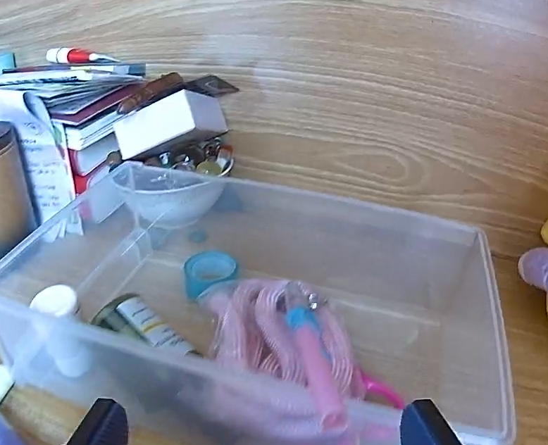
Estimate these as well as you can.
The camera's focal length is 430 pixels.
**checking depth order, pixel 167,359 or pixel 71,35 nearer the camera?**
pixel 167,359

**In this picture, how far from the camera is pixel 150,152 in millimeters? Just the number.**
354

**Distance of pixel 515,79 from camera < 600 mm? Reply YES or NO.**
YES

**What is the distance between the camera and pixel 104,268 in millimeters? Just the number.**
299

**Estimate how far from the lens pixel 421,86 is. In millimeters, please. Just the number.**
330

